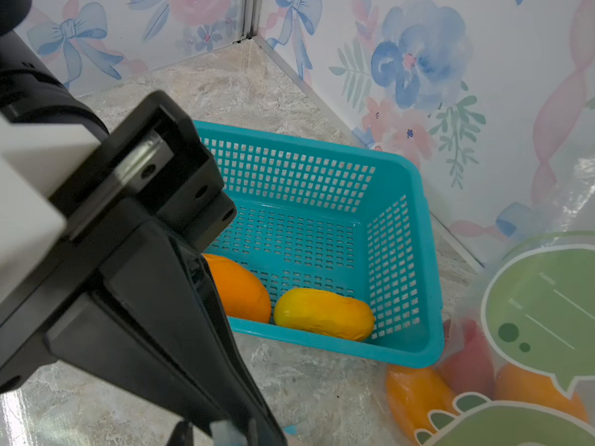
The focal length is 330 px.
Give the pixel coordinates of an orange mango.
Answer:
(236,287)

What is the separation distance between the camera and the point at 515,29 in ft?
1.510

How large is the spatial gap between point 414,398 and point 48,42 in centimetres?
76.9

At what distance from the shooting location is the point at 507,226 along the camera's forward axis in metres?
0.547

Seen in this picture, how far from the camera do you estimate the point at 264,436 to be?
83 mm

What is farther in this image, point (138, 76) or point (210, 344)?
point (138, 76)

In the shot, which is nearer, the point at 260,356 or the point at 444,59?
the point at 260,356

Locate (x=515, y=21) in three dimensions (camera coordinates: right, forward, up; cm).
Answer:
(23.7, 45.8, 21.0)

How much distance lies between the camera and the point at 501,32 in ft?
1.545

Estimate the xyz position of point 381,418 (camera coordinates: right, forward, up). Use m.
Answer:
(0.096, 0.419, -0.221)

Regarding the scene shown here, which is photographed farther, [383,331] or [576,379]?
[383,331]

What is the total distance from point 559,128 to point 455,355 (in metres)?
0.284

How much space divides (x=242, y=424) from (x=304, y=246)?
0.421 m

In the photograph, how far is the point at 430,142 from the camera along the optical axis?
587 millimetres

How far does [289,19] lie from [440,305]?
0.595 metres

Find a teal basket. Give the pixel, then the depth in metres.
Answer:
(411, 259), 0.440 metres

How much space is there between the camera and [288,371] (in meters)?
0.417

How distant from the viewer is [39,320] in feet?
0.261

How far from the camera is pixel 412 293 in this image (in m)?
0.419
